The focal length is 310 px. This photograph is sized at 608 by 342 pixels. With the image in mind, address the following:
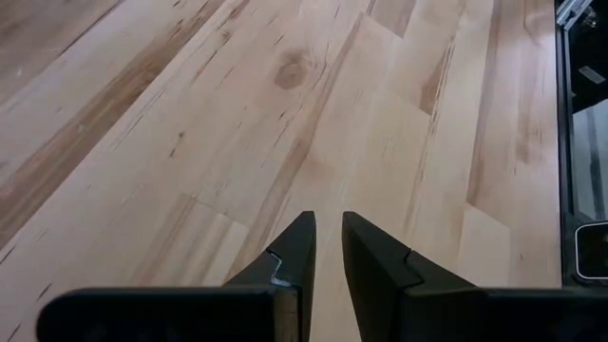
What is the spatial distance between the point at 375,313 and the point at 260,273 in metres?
0.03

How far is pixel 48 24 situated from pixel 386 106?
215mm

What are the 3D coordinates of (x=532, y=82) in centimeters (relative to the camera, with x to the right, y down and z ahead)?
(23.9, -9.7, 32.1)

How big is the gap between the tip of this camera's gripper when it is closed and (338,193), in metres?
0.08

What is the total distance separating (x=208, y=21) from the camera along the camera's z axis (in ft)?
0.68

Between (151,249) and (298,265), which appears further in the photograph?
(151,249)

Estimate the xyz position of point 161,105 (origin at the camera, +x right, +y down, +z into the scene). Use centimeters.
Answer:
(-8.2, -3.8, 17.3)

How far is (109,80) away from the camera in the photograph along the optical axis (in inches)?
6.63

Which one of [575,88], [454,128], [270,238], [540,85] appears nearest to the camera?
[270,238]

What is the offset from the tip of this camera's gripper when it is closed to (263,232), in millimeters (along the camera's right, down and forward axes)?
(-33, 13, 58)

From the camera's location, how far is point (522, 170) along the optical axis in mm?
262

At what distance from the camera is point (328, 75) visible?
0.737 ft

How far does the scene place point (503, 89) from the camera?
297mm

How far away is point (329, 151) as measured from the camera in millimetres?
201

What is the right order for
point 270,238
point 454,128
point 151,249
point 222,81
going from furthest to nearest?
point 454,128
point 222,81
point 270,238
point 151,249

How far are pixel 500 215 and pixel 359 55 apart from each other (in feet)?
0.54

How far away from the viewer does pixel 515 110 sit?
291 millimetres

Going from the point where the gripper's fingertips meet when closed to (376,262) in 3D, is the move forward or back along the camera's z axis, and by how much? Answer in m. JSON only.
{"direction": "back", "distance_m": 0.039}

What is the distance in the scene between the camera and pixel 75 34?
0.17 m

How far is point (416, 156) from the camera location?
22.6cm

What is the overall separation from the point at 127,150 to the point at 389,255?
0.14m

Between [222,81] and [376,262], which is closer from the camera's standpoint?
[376,262]

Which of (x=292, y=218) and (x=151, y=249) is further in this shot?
(x=292, y=218)

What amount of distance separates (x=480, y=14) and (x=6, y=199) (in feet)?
1.39

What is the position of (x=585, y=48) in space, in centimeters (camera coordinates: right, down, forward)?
(45.1, -20.1, 49.1)

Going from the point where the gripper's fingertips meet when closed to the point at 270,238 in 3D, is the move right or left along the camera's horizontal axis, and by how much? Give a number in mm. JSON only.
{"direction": "left", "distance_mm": 30}

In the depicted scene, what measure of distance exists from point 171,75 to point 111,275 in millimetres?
114
